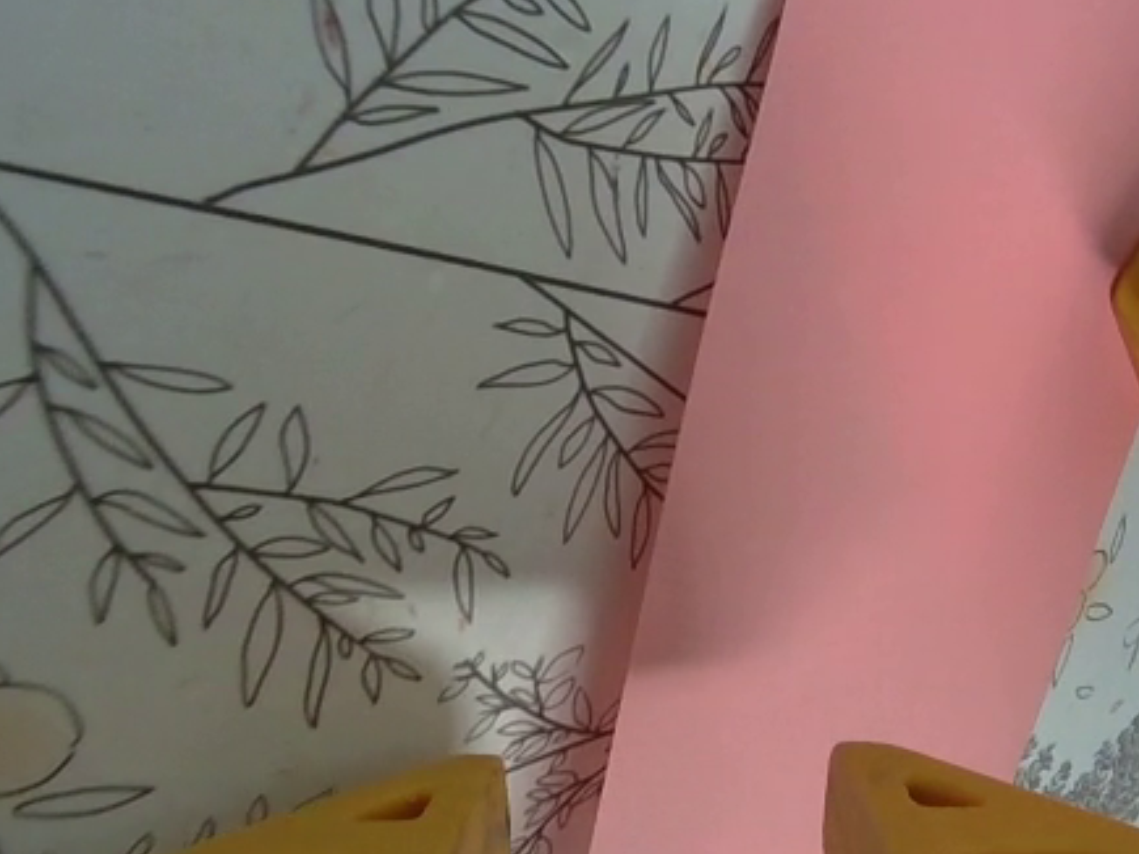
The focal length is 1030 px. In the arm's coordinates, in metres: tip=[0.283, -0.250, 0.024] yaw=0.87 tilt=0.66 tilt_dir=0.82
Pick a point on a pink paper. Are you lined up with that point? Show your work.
Pink paper: pixel (1066, 6)
Spot straight below the gripper: (575, 707)
Gap right in the picture ≈ 0.063 m
Gap up in the picture ≈ 0.061 m
Picture right, in the arm's axes = (cos(yaw), sin(yaw)) = (cos(0.87), sin(0.87)) = (0.645, 0.764)
Picture up, in the arm's axes = (-sin(yaw), cos(yaw)) = (-0.764, 0.645)
Move = gap right · picture right + gap up · picture up = 0.063 · (0.645, 0.764) + 0.061 · (-0.764, 0.645) = (-0.006, 0.087) m
New position = tip + move = (0.283, -0.250) + (-0.006, 0.087) = (0.277, -0.163) m
Length of the move = √((-0.006)² + 0.087²) = 0.087 m
Lined up (within 0.02 m)? 0.087 ≥ 0.02, so no
